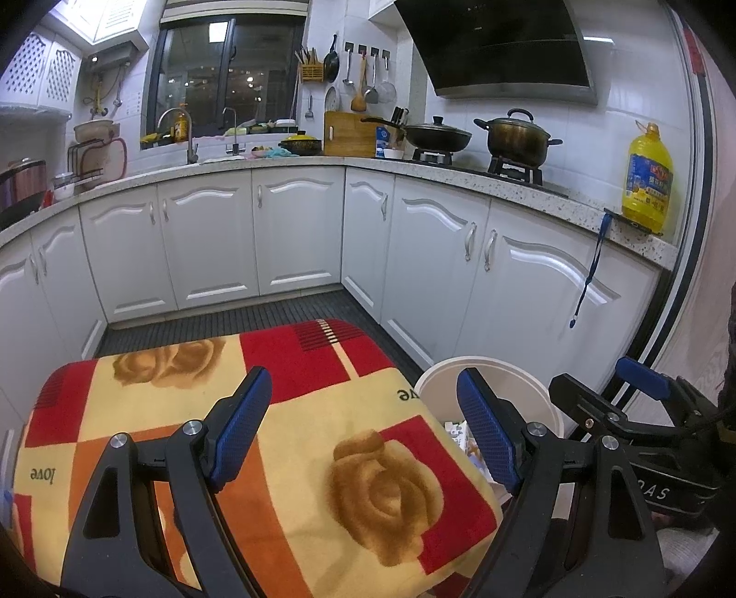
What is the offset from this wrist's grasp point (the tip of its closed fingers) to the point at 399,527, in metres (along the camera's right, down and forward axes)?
(0.031, 0.160, 0.054)

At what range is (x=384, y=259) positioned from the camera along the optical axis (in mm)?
1154

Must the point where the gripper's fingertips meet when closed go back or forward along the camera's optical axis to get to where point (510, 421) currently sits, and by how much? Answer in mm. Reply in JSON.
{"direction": "back", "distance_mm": 50}

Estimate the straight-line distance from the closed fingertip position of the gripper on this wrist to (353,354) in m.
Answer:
0.264

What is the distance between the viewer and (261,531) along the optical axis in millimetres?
168

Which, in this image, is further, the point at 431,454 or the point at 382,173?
the point at 382,173

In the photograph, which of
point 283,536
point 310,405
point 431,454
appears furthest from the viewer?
point 310,405

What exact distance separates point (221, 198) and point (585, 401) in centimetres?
137.3

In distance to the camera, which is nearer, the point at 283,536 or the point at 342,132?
the point at 283,536

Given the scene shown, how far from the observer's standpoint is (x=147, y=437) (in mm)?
221

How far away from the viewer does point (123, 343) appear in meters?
1.021

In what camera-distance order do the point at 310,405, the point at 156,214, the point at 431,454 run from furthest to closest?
the point at 156,214
the point at 310,405
the point at 431,454

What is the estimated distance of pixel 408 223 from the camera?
95.3 centimetres

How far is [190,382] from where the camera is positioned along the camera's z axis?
30.7cm

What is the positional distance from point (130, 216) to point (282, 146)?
0.925 m

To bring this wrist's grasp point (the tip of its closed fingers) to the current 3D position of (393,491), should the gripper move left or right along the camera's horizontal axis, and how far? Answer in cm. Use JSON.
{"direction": "right", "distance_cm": 2.7}

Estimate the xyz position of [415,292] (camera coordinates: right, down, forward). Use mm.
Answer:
(181, -30, 1000)

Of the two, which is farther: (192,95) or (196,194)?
(192,95)

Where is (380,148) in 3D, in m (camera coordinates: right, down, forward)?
(0.090, -0.863, 1.440)

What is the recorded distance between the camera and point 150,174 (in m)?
0.887

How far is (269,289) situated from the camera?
1.448 meters

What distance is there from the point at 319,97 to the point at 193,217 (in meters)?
1.141

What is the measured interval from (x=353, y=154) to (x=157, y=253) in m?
1.194

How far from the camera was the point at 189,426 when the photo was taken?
0.240ft

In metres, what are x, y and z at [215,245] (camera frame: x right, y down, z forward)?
(-0.712, -0.266, 1.212)

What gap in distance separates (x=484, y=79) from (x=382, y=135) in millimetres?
679

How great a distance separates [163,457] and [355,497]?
204mm
